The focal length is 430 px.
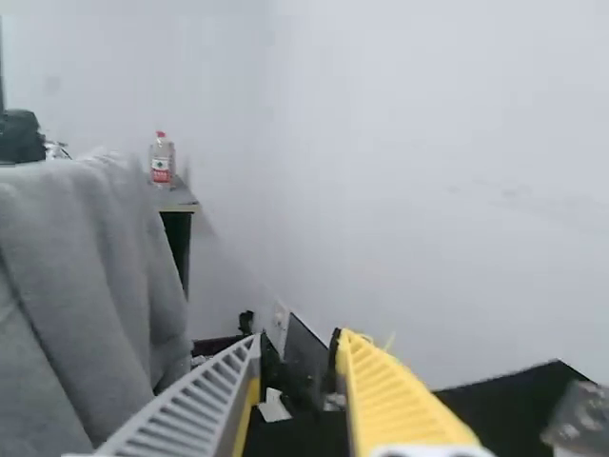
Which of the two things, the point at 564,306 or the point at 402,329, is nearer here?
the point at 564,306

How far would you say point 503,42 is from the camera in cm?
75.1

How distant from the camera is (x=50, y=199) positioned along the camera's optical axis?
39.1cm

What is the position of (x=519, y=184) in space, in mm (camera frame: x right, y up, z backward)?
(383, 68, -741)

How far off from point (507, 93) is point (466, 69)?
0.107 meters

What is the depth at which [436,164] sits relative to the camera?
2.943 ft

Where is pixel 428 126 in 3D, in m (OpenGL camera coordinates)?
(0.282, 0.205, -0.910)

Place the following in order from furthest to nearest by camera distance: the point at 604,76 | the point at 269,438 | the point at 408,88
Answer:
the point at 408,88 > the point at 604,76 > the point at 269,438

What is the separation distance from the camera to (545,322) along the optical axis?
709 millimetres

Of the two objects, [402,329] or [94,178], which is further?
[402,329]

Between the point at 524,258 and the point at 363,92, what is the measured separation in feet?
1.855

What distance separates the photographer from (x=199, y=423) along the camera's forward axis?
83 millimetres

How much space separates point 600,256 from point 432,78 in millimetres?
465

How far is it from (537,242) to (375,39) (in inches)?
23.91

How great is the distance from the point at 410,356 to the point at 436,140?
1.594 ft

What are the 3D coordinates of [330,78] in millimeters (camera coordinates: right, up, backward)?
(101, 404, -1205)

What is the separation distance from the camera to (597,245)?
636 mm

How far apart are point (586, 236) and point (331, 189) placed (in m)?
0.680

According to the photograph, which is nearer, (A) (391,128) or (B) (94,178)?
(B) (94,178)

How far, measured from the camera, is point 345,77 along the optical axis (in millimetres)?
1147

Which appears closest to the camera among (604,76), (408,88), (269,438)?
(269,438)

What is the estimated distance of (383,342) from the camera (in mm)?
1078

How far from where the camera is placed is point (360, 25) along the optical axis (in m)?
1.084
